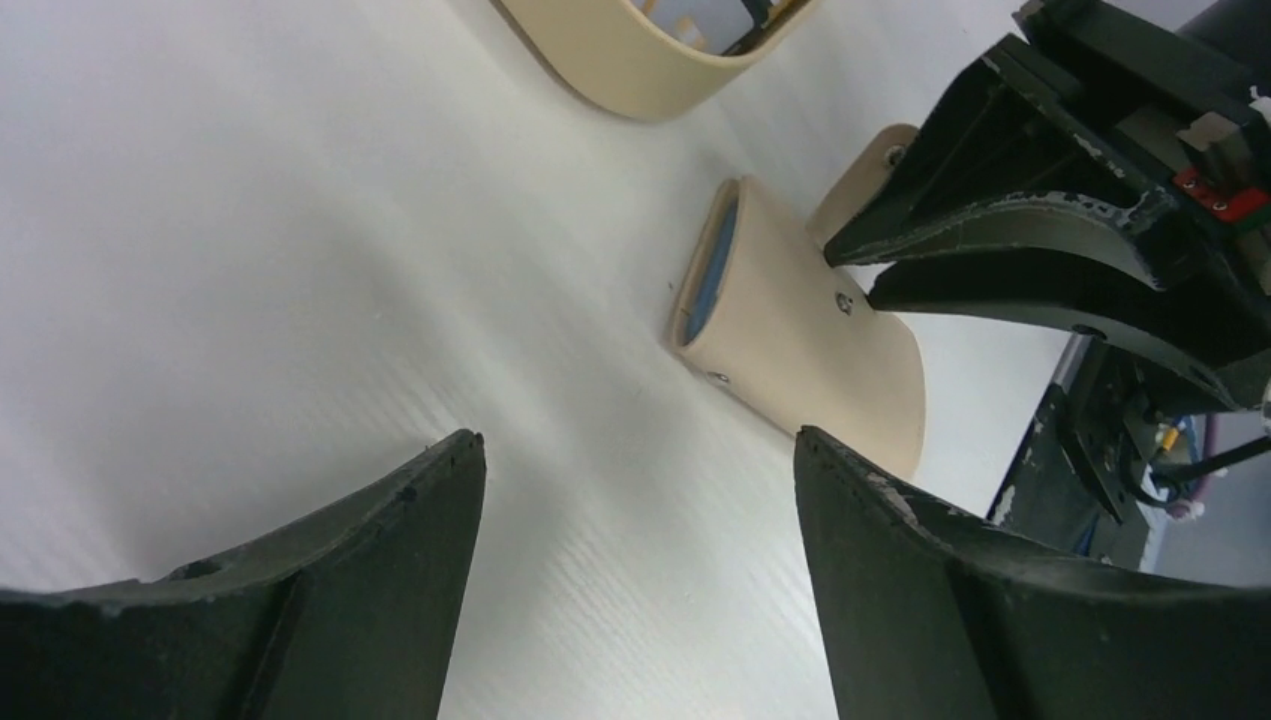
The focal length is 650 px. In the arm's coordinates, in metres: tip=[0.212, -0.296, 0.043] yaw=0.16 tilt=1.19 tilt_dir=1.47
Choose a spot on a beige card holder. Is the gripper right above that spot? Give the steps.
Beige card holder: at (814, 359)
Going straight down, the gripper lands at: (570, 455)
Offset right in the picture ≈ 0.079 m
Offset up in the picture ≈ 0.033 m
Picture right, in the arm's axes = (cos(yaw), sin(yaw)) = (cos(0.16), sin(0.16)) = (0.987, 0.159)
Picture up, in the arm's axes = (-sin(yaw), cos(yaw)) = (-0.159, 0.987)
Move = offset right * picture right + offset up * picture up = 0.079 * (0.987, 0.159) + 0.033 * (-0.159, 0.987) = (0.073, 0.045) m
Goal = tip + move = (0.212, -0.296) + (0.073, 0.045) = (0.285, -0.251) m
Length of the move = sqrt(0.073^2 + 0.045^2) = 0.086 m
Lined up (within 0.02 m)? 0.086 >= 0.02, so no
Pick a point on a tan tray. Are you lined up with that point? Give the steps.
Tan tray: at (624, 63)
Going straight down, the gripper lands at: (570, 455)
Offset right in the picture ≈ -0.001 m
Offset up in the picture ≈ 0.103 m
Picture right, in the arm's axes = (cos(yaw), sin(yaw)) = (cos(0.16), sin(0.16)) = (0.987, 0.159)
Picture up, in the arm's axes = (-sin(yaw), cos(yaw)) = (-0.159, 0.987)
Move = offset right * picture right + offset up * picture up = -0.001 * (0.987, 0.159) + 0.103 * (-0.159, 0.987) = (-0.017, 0.102) m
Goal = tip + move = (0.212, -0.296) + (-0.017, 0.102) = (0.195, -0.194) m
Length of the move = sqrt((-0.017)^2 + 0.102^2) = 0.103 m
Lined up (within 0.02 m)? 0.103 >= 0.02, so no
